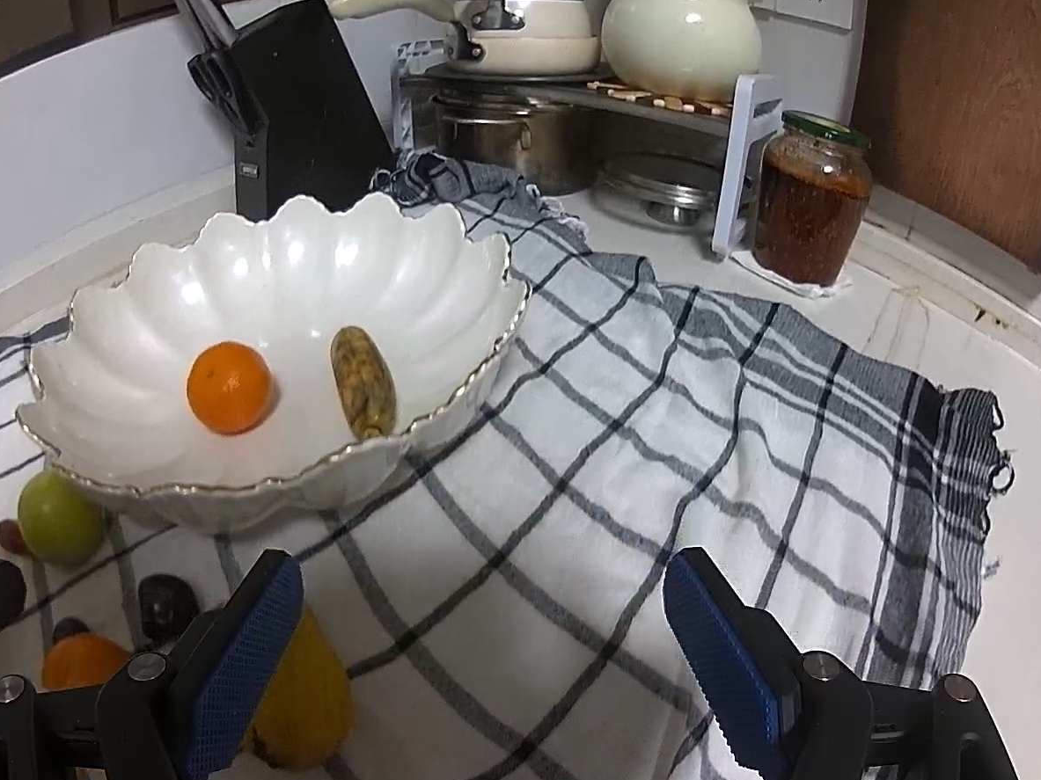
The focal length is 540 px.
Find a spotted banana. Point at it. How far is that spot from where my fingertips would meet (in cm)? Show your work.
Where the fingertips would meet: pixel (486, 555), depth ≈ 12.9 cm
Spotted banana: pixel (362, 393), depth ≈ 25.2 cm
Ahead = object depth − fingertip depth = 25.2 − 12.9 = 12.3 cm
Right of the fingertips ≈ -5.7 cm
Down from the fingertips ≈ -4.3 cm
Straight-line distance = √(ahead² + right² + down²) = √(12.3² + (-5.7)² + (-4.3)²) = 14.2 cm
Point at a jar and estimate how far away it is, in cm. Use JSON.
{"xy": [814, 202], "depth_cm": 36.0}
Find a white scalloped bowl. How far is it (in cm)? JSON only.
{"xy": [334, 251], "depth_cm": 37.2}
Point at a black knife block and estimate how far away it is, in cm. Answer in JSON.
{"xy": [304, 110], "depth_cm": 43.3}
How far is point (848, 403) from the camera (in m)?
0.29
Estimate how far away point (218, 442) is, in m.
0.27
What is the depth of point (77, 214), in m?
0.42
